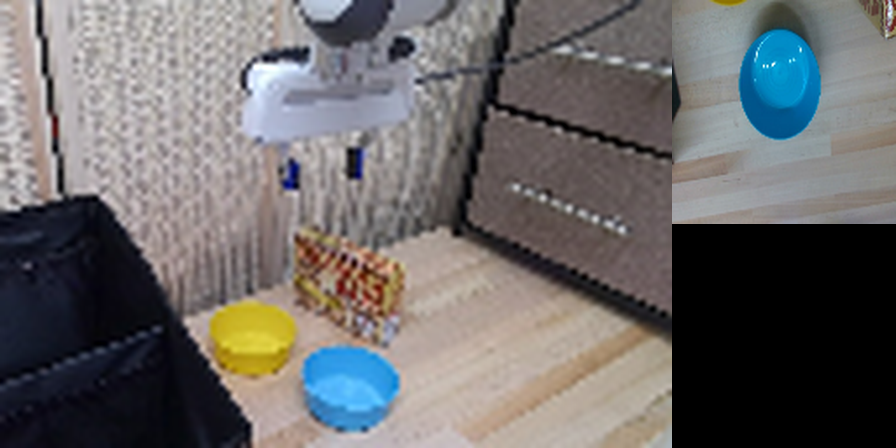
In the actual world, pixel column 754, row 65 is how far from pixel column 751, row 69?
7 mm
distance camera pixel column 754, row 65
332 mm
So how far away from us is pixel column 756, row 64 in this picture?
332 mm
